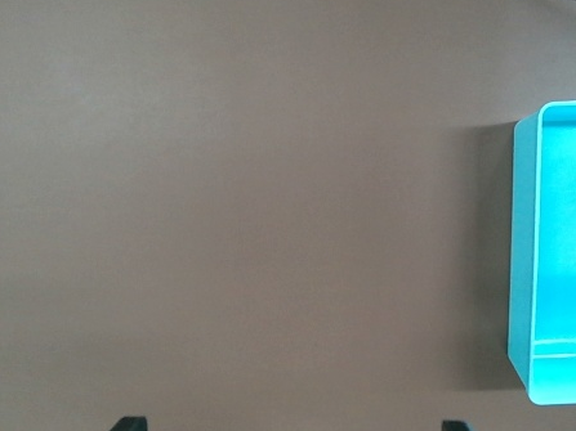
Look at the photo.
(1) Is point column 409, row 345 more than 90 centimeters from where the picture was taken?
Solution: No
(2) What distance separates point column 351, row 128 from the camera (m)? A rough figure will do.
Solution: Roughly 0.60 meters.
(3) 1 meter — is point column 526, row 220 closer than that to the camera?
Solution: Yes
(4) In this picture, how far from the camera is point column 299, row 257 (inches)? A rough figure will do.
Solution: About 24 inches.
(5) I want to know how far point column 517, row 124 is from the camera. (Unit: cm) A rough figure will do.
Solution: About 57 centimeters from the camera.
